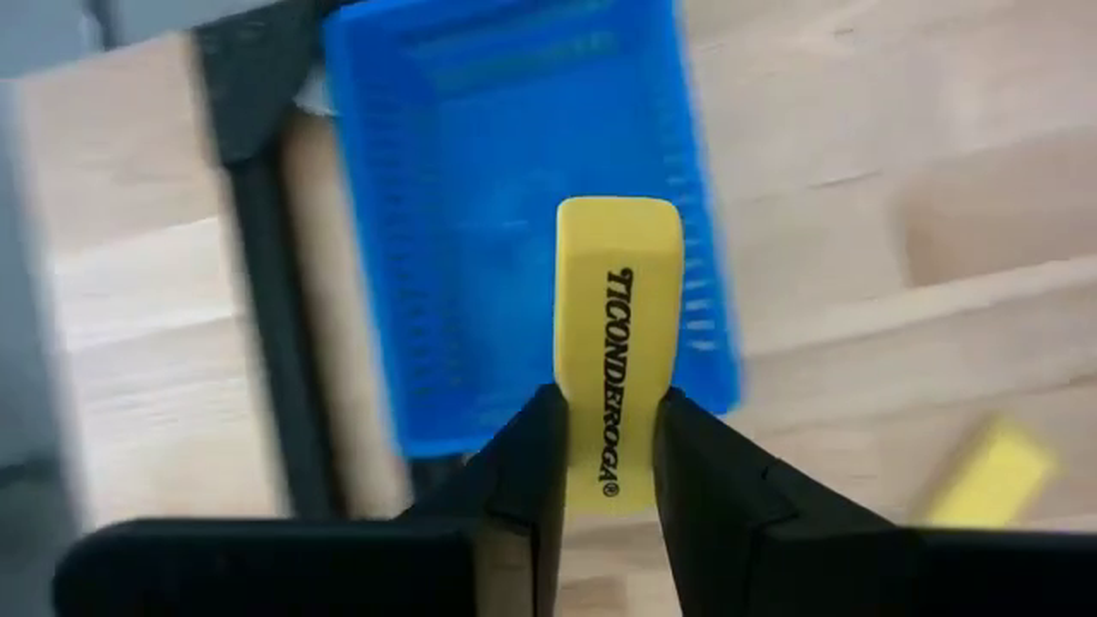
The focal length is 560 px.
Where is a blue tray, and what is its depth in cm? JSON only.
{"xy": [511, 100], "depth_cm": 23.4}
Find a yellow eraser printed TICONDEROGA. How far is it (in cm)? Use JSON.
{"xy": [619, 232], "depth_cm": 8.4}
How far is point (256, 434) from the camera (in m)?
0.245
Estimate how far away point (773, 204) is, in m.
0.222
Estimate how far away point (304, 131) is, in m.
0.248
